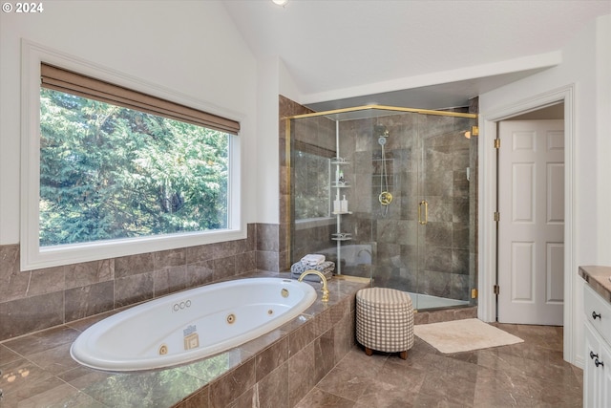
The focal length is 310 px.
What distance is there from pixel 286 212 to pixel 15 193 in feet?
6.66

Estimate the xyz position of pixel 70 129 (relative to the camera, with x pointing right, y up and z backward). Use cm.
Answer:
(-142, 45, -188)

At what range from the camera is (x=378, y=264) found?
333 cm

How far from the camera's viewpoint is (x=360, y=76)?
3084 mm

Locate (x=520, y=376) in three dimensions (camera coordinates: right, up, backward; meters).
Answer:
(1.44, -1.15, -2.07)

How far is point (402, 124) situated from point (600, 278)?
235cm

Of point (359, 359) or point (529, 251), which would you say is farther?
point (529, 251)

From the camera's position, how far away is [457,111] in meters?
3.50

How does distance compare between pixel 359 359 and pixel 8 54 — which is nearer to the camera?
pixel 8 54

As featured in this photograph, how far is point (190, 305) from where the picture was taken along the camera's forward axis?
2.20 meters

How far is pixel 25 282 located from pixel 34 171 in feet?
1.91

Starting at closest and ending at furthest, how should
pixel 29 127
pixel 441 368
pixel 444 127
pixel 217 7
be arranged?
pixel 29 127, pixel 441 368, pixel 217 7, pixel 444 127

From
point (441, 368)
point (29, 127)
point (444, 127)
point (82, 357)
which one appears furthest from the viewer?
point (444, 127)

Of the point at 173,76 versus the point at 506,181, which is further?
the point at 506,181

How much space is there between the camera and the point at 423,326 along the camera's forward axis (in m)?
2.92

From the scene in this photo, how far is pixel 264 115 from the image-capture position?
3.12 m

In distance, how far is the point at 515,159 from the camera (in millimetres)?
2982

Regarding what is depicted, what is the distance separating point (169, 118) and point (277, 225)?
135 cm

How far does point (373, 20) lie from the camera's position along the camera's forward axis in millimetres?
2568

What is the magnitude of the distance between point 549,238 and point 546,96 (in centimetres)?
133

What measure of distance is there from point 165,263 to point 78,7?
1677mm

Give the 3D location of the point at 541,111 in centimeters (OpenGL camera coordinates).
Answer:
(227, 89, -297)

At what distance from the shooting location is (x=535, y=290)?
296 centimetres
